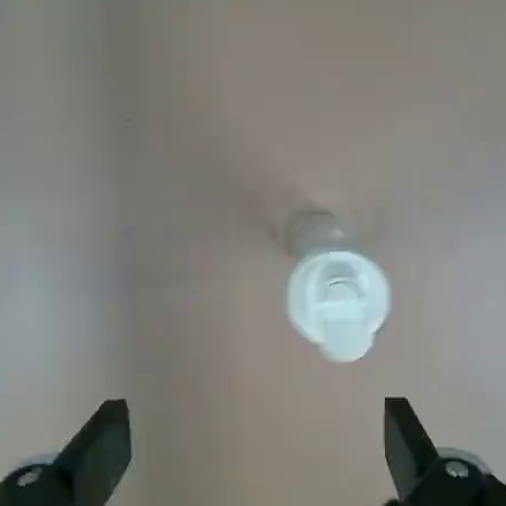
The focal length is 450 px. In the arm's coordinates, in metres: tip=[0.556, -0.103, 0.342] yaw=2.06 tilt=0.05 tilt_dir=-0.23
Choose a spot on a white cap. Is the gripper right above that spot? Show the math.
White cap: at (338, 296)
Going straight down, the gripper lands at: (288, 249)
Gap right in the image ≈ 0.034 m
Gap up in the image ≈ 0.015 m (as if seen from straight overhead; perspective puts the point's pixel below the landing spot)
Image right, in the arm's axes = (cos(yaw), sin(yaw)) = (cos(2.06), sin(2.06)) = (-0.470, 0.883)
Image up, in the arm's axes = (-sin(yaw), cos(yaw)) = (-0.883, -0.470)
Move = gap right × image right + gap up × image up = 0.034 × (-0.470, 0.883) + 0.015 × (-0.883, -0.470) = (-0.029, 0.023) m
New position = tip + move = (0.556, -0.103) + (-0.029, 0.023) = (0.527, -0.080) m
Distance to move = √((-0.029)² + 0.023²) = 0.037 m
Lined up (within 0.02 m)? 0.037 ≥ 0.02, so no
